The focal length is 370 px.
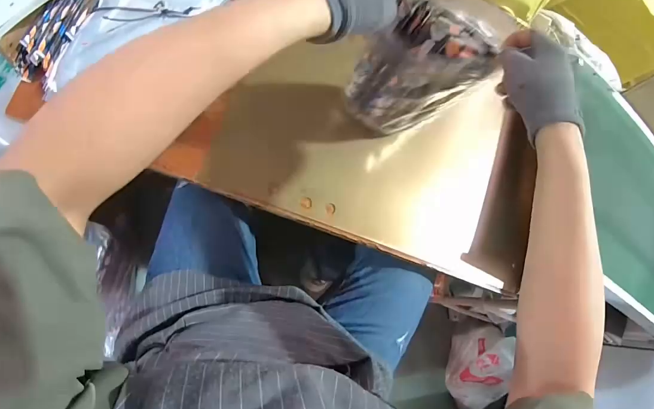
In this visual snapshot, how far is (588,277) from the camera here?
0.736ft

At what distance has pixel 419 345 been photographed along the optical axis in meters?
1.126

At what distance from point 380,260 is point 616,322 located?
57.4cm

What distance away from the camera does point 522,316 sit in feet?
0.878

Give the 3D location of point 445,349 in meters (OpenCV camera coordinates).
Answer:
(0.377, 0.459, 1.056)

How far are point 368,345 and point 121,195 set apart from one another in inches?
30.98

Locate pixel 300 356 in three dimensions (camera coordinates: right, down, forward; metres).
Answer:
(-0.030, 0.162, 0.370)

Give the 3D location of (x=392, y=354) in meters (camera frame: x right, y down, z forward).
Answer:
(0.097, 0.222, 0.504)

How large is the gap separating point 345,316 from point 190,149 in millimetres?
324

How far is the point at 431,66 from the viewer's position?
12.65 inches

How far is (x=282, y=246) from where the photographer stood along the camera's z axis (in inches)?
39.94

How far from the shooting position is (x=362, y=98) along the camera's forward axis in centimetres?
46.2

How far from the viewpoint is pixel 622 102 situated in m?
0.568

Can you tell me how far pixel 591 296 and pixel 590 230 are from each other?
2.05 inches

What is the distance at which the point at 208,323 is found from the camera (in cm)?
39.7

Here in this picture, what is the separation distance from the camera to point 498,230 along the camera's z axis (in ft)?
1.754

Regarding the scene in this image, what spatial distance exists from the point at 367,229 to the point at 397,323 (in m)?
0.189
